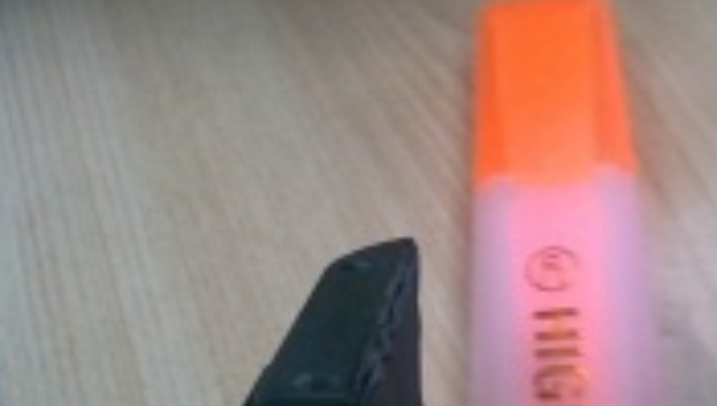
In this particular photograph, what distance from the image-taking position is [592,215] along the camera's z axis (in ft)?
0.40

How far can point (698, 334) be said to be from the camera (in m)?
0.12

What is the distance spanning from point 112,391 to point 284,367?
75mm

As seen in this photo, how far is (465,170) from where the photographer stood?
5.87 inches

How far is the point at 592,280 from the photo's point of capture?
0.12 m

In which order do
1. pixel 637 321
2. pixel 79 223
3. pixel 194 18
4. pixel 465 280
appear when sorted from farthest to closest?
pixel 194 18 > pixel 79 223 > pixel 465 280 > pixel 637 321

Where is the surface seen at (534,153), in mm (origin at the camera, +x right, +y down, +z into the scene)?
(26, -7, 129)

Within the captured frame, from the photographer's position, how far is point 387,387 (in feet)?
0.26

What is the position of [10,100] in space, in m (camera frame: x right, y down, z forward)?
(-0.067, -0.020, 0.192)

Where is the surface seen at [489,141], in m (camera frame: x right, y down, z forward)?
(0.020, -0.009, 0.134)

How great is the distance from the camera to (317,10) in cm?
18.4

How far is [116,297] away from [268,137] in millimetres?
38

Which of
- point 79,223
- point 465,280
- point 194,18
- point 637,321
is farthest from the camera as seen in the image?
point 194,18

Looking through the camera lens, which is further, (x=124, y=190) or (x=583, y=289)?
(x=124, y=190)

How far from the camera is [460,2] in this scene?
174 millimetres

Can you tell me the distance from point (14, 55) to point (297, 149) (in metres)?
0.07

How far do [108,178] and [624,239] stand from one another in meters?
0.10

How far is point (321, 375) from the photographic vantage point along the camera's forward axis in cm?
7.4

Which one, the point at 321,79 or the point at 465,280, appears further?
the point at 321,79

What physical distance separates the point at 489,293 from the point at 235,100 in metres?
0.07

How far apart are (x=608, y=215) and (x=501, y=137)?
0.02 meters

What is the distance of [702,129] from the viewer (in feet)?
0.46

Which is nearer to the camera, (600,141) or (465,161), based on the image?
(600,141)
